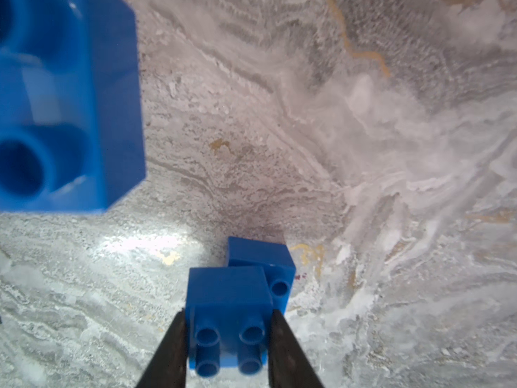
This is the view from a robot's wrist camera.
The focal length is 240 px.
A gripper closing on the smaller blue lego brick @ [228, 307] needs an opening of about 30 millimetres.
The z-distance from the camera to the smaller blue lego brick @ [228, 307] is 85 millimetres.
